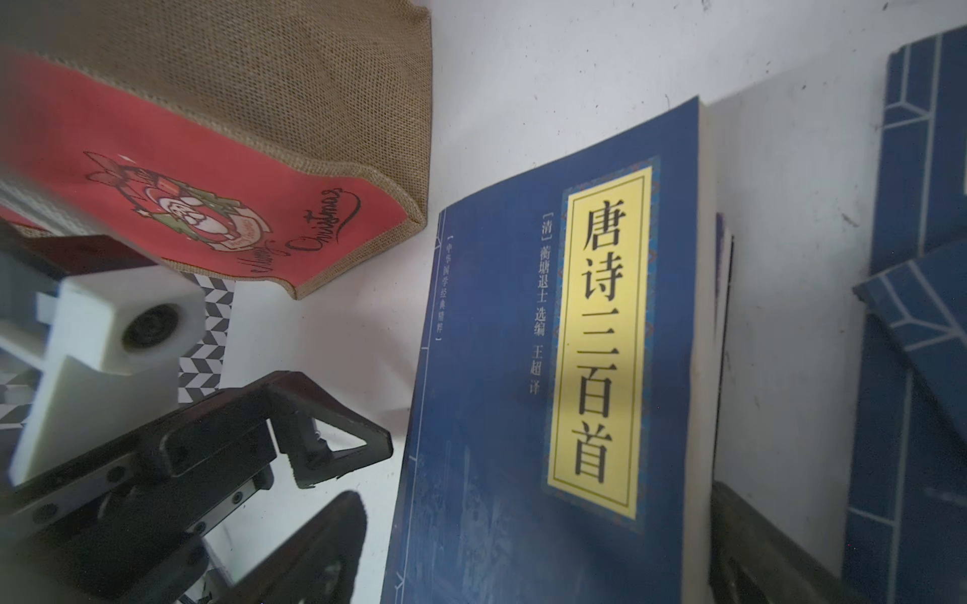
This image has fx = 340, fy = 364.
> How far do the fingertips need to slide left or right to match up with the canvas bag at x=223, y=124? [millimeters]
left 135 mm
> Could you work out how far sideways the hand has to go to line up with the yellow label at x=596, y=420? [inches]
right 0.9 in
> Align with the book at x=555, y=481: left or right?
right
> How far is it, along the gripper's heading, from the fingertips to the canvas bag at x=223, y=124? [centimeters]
11.7 cm
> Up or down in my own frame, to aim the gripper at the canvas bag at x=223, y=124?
up
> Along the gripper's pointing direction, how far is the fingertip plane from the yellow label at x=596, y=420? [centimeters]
0.6 cm
